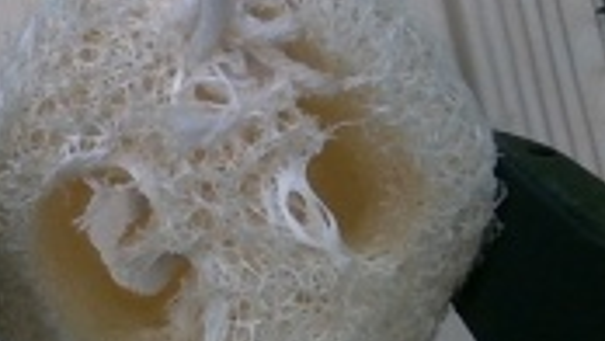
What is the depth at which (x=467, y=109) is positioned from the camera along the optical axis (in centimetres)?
8.1

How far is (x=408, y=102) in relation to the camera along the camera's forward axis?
77 millimetres

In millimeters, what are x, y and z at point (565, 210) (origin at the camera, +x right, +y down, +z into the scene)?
(25, 4, 81)

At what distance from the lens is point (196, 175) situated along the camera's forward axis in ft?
0.233

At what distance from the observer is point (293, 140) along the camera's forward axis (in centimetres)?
7.4

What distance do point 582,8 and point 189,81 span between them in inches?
6.44

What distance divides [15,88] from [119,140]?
0.037 ft

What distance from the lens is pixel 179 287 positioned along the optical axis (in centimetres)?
7.6

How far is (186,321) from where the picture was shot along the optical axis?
74mm

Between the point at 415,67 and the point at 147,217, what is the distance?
0.099 feet

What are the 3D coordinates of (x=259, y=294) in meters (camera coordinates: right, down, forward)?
(-0.004, 0.012, 0.073)

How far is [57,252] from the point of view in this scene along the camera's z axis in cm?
7.3

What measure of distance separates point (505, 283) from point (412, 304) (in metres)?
0.015

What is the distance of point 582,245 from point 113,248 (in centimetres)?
4.4

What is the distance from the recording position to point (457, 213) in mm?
81

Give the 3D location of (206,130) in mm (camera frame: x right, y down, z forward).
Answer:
(-9, -4, 70)

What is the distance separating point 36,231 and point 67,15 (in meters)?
0.021

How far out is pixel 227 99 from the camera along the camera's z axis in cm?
7.2
